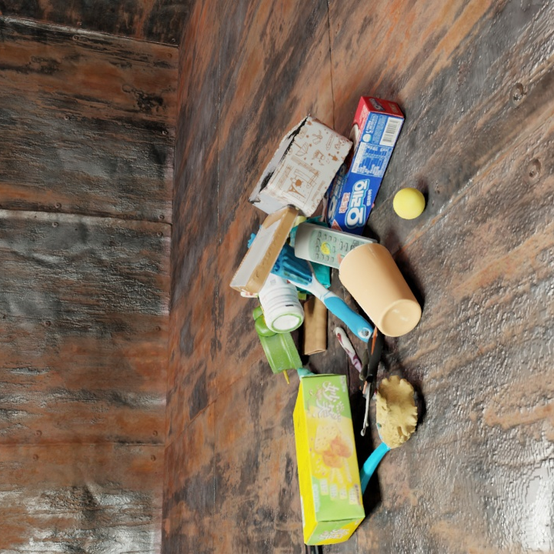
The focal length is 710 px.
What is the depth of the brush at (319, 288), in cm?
111.7
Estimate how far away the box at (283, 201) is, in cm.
105.2
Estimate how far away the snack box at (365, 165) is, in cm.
105.1
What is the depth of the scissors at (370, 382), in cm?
90.4
